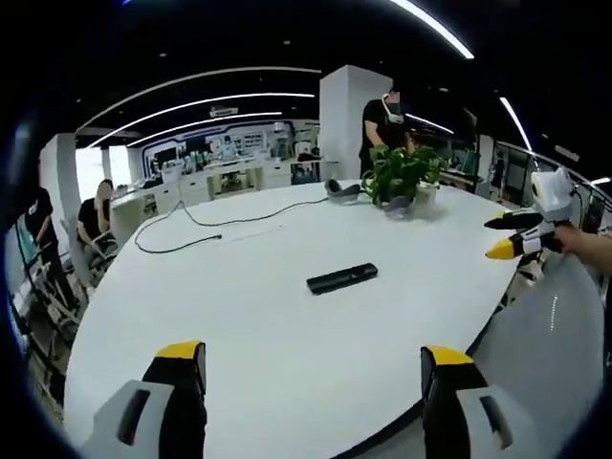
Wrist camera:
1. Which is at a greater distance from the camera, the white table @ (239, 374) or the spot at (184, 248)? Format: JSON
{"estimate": "spot at (184, 248)"}
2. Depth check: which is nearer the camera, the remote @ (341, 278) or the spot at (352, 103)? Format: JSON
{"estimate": "remote @ (341, 278)"}
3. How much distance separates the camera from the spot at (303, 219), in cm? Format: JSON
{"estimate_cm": 69.9}
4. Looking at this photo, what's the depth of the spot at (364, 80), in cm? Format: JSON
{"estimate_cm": 238.0}
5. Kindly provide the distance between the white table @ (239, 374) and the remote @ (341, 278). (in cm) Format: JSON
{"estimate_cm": 25.5}
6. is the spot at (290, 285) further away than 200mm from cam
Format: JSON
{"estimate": true}
